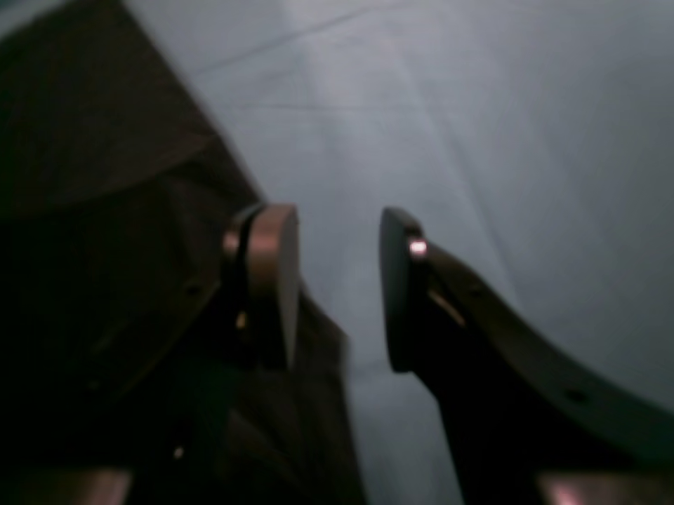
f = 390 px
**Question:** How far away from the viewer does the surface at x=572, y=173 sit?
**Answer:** 245 millimetres

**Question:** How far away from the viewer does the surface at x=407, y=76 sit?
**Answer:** 274 millimetres

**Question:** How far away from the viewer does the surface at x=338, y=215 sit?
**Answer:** 247 millimetres

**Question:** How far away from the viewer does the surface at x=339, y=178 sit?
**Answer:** 255 millimetres

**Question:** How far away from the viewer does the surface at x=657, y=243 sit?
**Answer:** 230 millimetres

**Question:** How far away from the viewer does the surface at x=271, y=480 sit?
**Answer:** 208 millimetres

